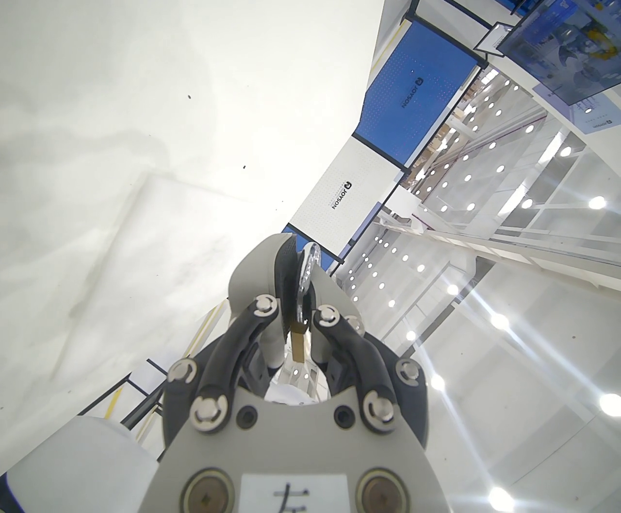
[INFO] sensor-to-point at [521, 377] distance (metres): 4.36
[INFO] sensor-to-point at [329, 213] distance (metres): 3.33
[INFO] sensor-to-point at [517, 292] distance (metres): 4.90
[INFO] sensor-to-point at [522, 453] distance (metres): 3.86
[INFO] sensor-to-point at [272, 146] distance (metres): 0.26
